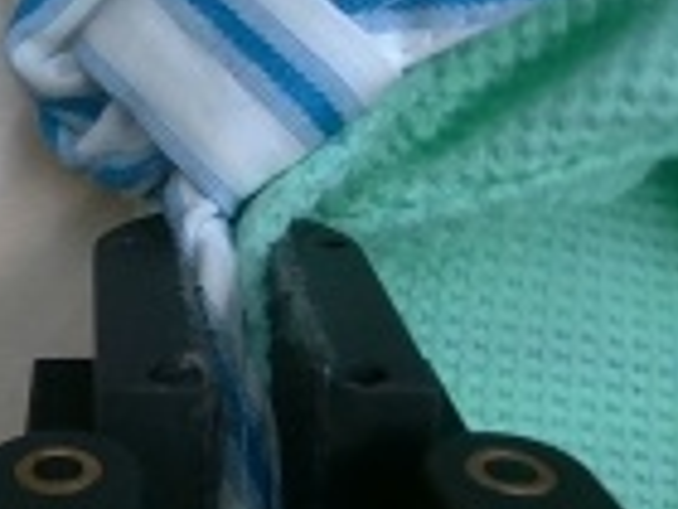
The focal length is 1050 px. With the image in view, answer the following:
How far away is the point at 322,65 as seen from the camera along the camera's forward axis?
9.1 centimetres

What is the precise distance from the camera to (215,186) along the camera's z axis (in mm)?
93

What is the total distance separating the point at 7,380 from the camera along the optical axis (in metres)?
0.109

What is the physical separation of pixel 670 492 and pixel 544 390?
0.015 m

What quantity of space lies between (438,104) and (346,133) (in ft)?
0.035

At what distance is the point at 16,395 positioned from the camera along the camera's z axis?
0.109 m

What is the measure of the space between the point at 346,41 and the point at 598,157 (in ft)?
0.094

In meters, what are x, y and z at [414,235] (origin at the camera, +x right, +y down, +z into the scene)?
(0.007, -0.002, 0.104)

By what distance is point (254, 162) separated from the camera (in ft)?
0.306

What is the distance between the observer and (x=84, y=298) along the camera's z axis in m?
0.113

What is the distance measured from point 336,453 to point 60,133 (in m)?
0.052

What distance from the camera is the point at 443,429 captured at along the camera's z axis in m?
0.078

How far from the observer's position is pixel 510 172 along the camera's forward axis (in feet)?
0.340

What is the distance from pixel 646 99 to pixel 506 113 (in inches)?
0.49

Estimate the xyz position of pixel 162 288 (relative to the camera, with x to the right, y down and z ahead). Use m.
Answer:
(-0.015, 0.003, 0.087)

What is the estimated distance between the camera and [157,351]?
0.258 feet

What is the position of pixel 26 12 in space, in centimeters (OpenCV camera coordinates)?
(-3.0, -2.3, 9.6)
